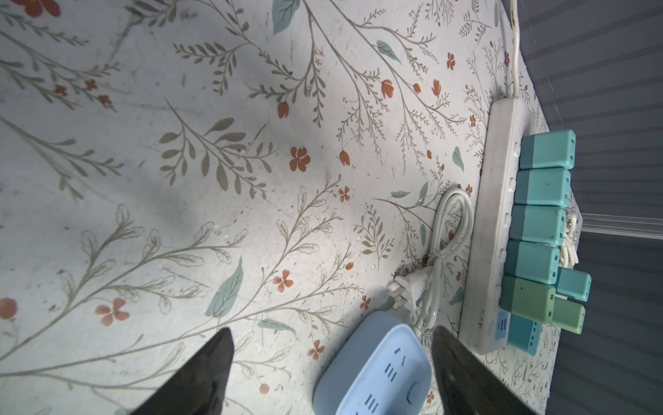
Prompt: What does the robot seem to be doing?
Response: Possibly handling plugs or power strips.

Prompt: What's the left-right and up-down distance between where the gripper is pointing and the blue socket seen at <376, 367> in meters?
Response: Right: 0.035 m / down: 0.093 m

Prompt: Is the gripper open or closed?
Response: It's open.

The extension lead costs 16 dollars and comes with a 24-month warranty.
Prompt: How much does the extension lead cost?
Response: 16 dollars.

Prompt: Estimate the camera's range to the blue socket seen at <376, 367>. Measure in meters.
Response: 0.177 m

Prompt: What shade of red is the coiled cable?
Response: White.

